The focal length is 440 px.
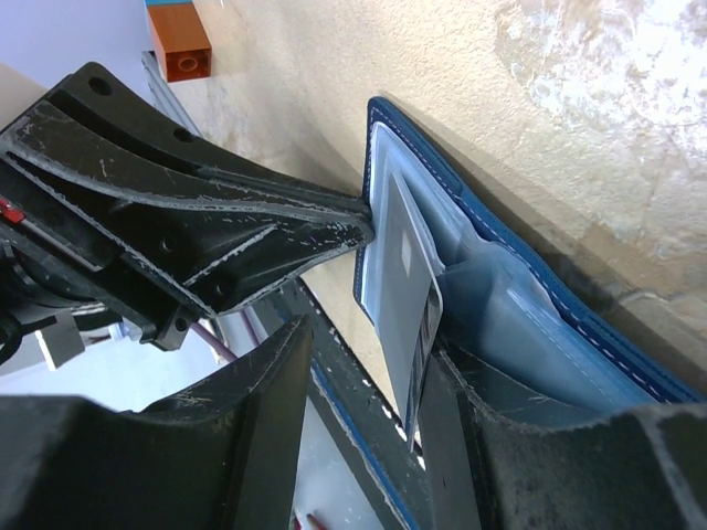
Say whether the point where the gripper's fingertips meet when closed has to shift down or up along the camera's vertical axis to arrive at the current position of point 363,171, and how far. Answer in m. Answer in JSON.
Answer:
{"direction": "up", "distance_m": 0.055}

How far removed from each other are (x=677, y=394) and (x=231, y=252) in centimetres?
14.6

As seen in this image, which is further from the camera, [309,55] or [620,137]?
[309,55]

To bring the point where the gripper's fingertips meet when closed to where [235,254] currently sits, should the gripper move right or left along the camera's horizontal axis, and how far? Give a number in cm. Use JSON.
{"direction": "left", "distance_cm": 4.8}

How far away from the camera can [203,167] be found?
161mm

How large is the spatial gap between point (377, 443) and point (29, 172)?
214mm

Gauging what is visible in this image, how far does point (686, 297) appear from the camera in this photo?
83 millimetres

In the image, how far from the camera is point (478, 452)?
6.3 centimetres

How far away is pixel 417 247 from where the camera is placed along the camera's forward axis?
0.425ft

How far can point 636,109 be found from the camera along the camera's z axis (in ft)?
0.261

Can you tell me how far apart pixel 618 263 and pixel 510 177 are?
33mm

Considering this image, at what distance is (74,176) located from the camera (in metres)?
0.138

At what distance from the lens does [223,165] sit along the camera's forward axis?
0.164 metres

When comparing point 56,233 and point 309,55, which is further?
point 309,55

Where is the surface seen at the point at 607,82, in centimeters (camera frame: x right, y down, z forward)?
(4.7, -3.6, 8.2)

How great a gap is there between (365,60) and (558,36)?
76 mm

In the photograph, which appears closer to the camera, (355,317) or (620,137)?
(620,137)

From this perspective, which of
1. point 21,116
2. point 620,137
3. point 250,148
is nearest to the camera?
point 620,137

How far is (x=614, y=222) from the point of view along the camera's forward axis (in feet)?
0.296

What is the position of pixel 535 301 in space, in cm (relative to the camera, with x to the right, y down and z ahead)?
(4.1, 0.7, 10.2)

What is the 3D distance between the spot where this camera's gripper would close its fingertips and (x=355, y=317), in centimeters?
8.3

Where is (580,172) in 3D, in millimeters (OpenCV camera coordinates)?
(47, -21, 93)

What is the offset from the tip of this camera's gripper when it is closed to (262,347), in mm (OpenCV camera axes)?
(-24, 1, -38)

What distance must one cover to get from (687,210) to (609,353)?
32 mm

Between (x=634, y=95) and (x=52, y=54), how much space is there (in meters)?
0.624

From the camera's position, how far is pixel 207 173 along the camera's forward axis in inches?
6.37

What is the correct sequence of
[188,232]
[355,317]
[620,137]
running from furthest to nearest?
[355,317]
[188,232]
[620,137]
